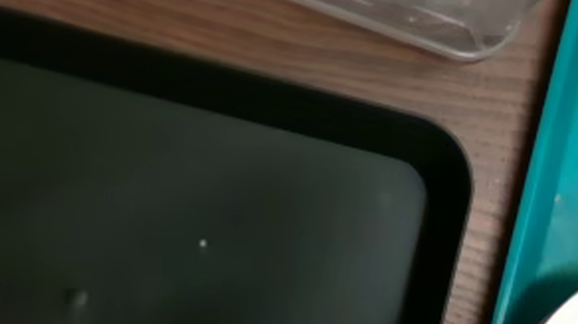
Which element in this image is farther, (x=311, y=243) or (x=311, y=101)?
(x=311, y=243)

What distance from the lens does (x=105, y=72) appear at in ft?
0.874

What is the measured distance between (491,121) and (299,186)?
8.4 cm

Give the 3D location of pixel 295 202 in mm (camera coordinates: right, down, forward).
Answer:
(4, 16, 260)

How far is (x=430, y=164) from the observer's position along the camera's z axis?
0.822 ft

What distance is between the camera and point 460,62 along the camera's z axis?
267mm

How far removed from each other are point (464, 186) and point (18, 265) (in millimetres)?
171

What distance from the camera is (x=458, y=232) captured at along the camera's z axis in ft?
0.725

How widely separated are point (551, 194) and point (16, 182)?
0.210 metres

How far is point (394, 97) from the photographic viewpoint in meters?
0.266

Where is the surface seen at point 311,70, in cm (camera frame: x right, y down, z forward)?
(1.0, -3.7, 27.0)

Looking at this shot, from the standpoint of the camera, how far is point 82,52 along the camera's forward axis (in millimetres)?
256

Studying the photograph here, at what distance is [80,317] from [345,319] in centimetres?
10.1

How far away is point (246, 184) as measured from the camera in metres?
0.263

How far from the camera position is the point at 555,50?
26.5 centimetres

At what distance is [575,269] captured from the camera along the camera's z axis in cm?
24.7

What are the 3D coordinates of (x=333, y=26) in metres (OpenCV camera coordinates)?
(0.019, -0.055, 0.272)

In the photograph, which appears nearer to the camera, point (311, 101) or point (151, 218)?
point (311, 101)

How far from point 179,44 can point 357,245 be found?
107 mm
